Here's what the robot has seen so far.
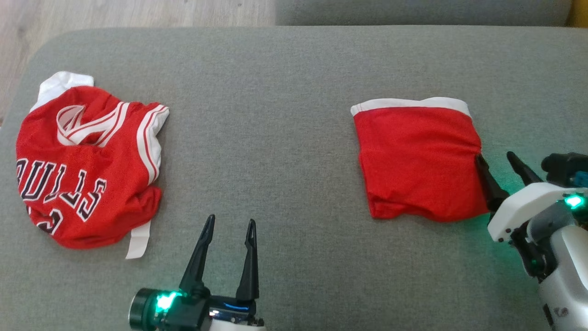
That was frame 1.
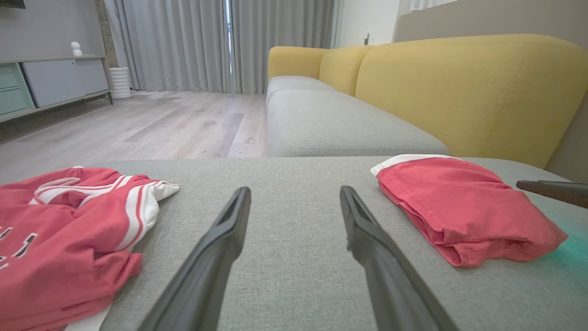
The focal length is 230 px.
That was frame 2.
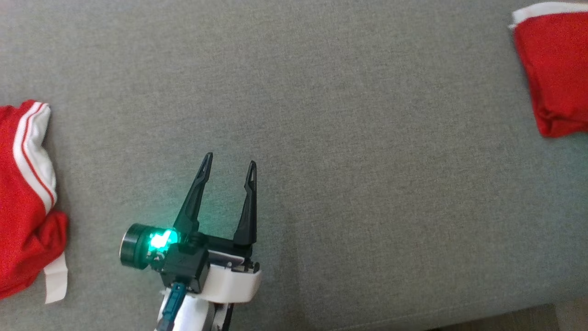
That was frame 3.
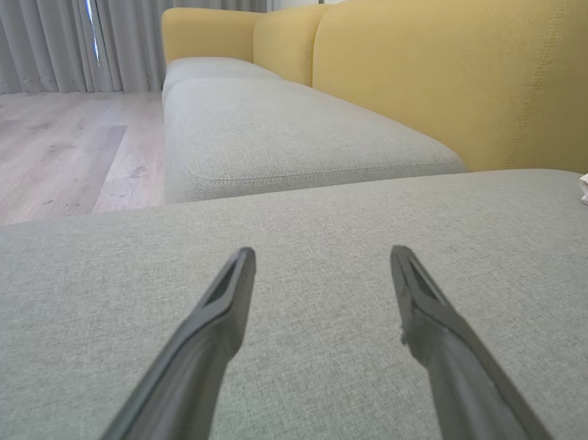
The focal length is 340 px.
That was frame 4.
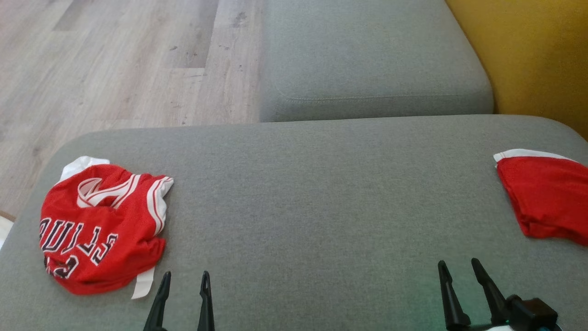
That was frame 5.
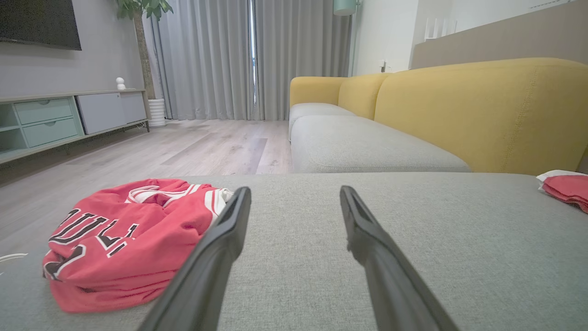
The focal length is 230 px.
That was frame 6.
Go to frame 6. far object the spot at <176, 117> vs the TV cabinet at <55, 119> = The spot at <176, 117>
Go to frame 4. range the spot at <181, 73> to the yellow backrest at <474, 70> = 1.35 m
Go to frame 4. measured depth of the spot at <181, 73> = 1.63 m
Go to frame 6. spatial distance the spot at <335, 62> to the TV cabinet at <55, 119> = 3.37 m
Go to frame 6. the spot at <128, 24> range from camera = 2.68 m
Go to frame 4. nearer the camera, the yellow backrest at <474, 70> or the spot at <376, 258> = The spot at <376, 258>
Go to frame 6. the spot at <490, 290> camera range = 0.22 m
